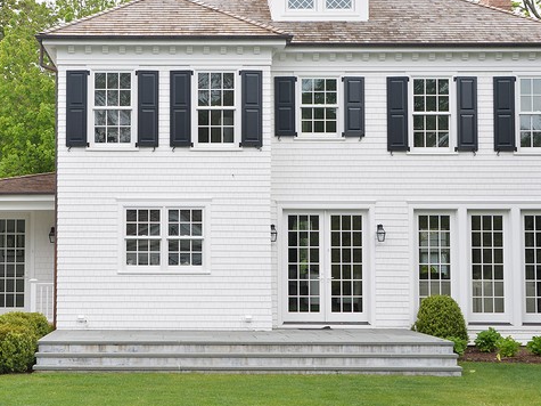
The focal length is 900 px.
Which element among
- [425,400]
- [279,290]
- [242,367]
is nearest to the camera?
[425,400]

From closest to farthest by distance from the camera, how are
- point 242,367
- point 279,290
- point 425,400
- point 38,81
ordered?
point 425,400 → point 242,367 → point 279,290 → point 38,81

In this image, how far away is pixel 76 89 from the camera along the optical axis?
16.3 metres

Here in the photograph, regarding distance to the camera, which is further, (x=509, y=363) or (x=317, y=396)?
(x=509, y=363)

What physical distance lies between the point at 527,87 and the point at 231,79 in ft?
19.0

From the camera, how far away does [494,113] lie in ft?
58.2

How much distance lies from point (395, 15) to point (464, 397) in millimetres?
8979

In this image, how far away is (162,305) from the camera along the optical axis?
16.4m

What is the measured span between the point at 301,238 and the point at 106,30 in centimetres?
542

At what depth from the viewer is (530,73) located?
17886mm

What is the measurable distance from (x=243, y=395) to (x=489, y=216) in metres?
7.68

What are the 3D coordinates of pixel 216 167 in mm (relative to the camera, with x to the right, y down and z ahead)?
(-988, -661, 16587)

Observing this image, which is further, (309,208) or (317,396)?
(309,208)

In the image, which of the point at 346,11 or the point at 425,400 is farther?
the point at 346,11

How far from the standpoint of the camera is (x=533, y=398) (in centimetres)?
1245

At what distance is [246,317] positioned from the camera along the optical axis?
16530 mm

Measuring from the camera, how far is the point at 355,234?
697 inches

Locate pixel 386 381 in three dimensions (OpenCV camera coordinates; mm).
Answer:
(1744, 2702, 14009)

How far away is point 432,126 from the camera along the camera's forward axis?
58.3 ft

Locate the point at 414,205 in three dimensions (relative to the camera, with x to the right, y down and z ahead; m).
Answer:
(2.72, 0.05, 17.61)

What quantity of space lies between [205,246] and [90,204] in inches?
88.7

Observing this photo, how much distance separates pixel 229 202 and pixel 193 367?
133 inches

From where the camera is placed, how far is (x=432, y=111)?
698 inches
